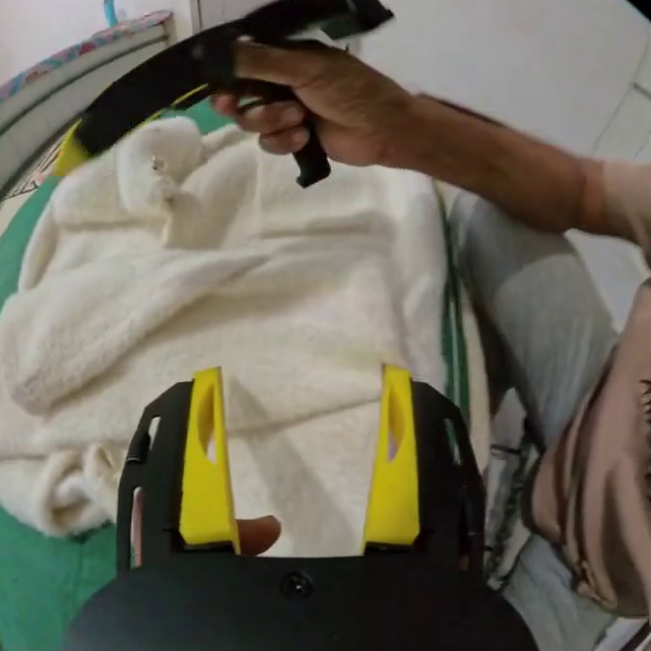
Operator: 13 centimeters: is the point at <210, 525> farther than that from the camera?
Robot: No
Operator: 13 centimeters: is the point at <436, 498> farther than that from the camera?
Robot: No
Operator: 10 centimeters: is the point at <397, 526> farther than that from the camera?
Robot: No
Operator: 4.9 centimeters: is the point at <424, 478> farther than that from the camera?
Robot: Yes
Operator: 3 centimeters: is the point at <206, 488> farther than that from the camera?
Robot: Yes
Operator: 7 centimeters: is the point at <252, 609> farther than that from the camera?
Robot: No
